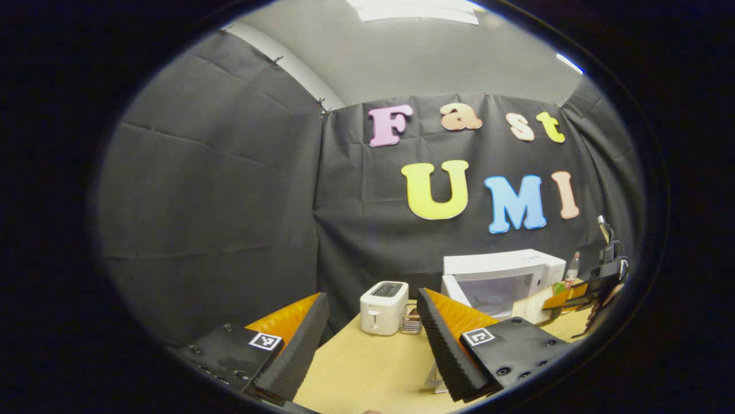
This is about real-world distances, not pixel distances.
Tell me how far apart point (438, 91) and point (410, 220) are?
7.745 feet

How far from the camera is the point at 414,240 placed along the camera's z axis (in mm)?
872

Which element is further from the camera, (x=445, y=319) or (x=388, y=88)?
(x=388, y=88)

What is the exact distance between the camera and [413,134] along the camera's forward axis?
1.000 metres

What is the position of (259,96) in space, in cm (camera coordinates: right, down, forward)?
(-59.2, -70.0, 67.7)

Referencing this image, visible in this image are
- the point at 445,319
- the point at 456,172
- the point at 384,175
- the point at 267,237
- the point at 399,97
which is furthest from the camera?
the point at 399,97

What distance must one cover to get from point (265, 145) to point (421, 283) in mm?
1085

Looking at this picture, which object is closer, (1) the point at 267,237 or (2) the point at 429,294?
(2) the point at 429,294

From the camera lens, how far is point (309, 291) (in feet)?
2.779

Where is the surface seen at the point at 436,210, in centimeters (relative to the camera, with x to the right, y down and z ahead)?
(33.6, 0.3, 86.0)

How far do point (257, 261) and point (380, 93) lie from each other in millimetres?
2825

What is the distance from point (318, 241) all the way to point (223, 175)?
65.3 centimetres

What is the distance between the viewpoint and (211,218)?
48.3 centimetres

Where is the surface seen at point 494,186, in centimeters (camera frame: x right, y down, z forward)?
(66.2, -14.0, 79.2)

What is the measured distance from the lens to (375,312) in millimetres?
502

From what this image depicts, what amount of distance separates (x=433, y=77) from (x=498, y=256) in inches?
99.36

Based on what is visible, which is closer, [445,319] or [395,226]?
[445,319]

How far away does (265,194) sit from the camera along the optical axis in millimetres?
730

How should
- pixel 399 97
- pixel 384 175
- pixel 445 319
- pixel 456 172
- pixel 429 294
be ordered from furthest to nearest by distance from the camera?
pixel 399 97
pixel 384 175
pixel 456 172
pixel 429 294
pixel 445 319

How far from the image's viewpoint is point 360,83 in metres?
2.091

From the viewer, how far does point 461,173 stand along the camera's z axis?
0.850 metres

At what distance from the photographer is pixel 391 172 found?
38.39 inches

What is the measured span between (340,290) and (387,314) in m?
0.523
